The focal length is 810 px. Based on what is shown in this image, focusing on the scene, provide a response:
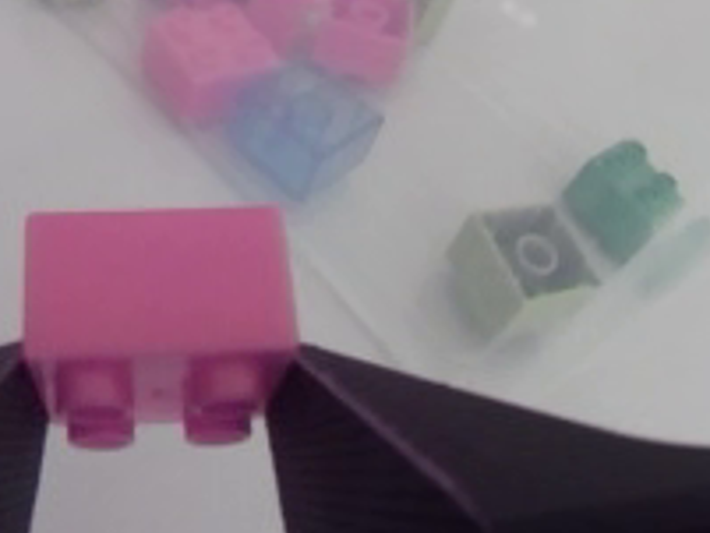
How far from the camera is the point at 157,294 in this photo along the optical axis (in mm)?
92

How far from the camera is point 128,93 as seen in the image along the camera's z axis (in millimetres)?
238

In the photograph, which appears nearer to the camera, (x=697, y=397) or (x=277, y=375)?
(x=277, y=375)

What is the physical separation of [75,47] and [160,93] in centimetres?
3.7

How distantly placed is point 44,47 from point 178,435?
13.8 cm

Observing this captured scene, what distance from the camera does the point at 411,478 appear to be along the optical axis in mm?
58

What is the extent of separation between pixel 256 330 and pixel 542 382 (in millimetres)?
149

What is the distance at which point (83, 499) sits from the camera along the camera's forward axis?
160mm

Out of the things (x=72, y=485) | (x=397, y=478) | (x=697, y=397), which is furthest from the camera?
(x=697, y=397)

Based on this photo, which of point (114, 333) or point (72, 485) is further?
point (72, 485)

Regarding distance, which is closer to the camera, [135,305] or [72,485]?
[135,305]

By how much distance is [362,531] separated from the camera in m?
0.069

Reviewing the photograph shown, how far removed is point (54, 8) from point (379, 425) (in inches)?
9.20

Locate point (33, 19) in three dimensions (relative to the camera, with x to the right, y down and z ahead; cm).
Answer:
(-10.6, -8.2, 24.4)

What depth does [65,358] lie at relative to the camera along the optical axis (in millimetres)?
87

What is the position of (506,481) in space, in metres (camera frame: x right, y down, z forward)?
(0.011, 0.015, 0.054)

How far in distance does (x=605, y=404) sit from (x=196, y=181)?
13.8cm

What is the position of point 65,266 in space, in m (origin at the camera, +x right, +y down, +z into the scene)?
(-0.034, 0.000, 0.090)

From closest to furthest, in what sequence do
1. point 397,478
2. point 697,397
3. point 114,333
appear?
1. point 397,478
2. point 114,333
3. point 697,397

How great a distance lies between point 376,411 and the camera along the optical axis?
0.070 meters

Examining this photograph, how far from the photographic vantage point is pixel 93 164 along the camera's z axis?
216mm

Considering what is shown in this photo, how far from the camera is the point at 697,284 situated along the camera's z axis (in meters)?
0.281

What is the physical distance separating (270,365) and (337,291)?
4.85 inches
